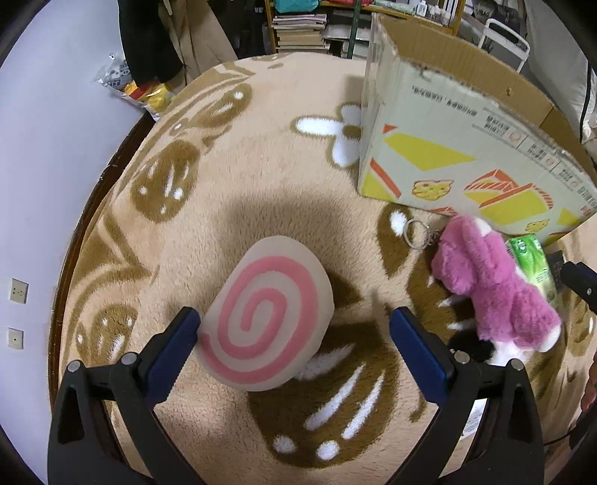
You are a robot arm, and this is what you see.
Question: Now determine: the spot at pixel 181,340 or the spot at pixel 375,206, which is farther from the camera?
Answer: The spot at pixel 375,206 is the farther one.

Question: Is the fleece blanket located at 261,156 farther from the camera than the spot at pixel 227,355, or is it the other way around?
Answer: I'd go with the fleece blanket located at 261,156.

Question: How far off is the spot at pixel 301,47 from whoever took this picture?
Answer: About 63.7cm from the camera.

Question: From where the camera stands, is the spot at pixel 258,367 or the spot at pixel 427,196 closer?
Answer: The spot at pixel 258,367 is the nearer one.

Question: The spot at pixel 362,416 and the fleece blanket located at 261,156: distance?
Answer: ~22.2cm

